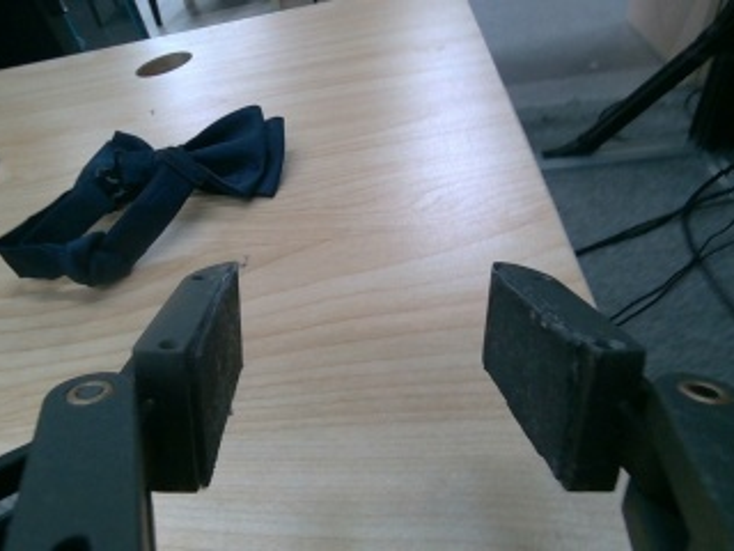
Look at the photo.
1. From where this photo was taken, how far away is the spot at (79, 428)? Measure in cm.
6 cm.
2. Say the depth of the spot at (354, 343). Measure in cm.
16 cm.
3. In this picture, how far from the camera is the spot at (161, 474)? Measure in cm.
7 cm.
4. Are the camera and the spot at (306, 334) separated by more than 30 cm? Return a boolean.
False
